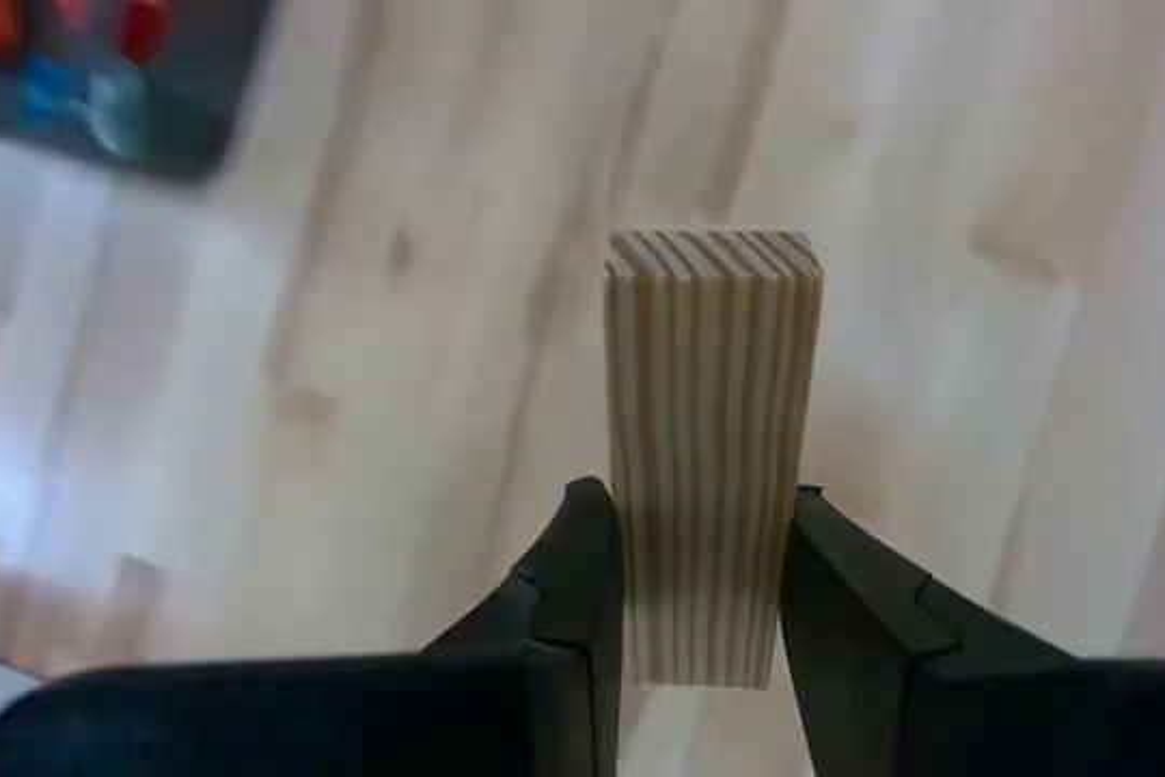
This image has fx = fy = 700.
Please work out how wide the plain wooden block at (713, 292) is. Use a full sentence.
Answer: The estimated width of the plain wooden block at (713, 292) is 2.4 centimeters.
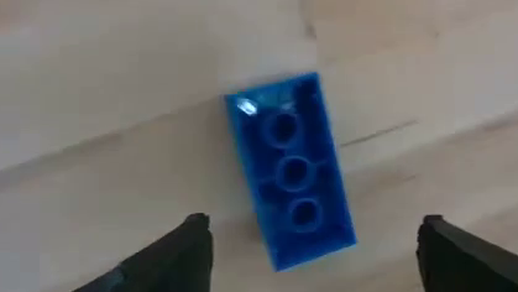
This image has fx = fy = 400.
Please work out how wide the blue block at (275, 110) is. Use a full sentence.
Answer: The estimated width of the blue block at (275, 110) is 3.2 centimeters.
